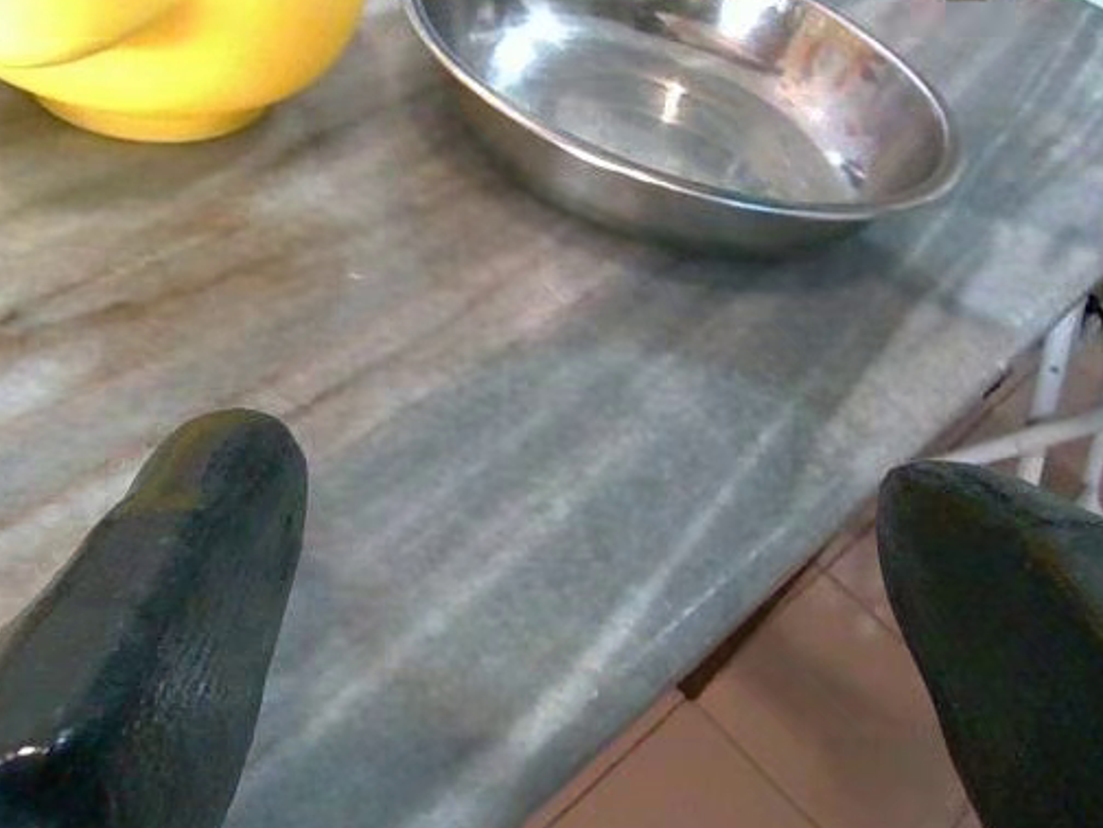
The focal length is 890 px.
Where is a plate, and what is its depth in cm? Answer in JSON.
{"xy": [681, 86], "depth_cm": 28.5}
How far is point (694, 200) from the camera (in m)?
0.205
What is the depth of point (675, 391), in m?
0.196
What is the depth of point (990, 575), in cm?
8.0
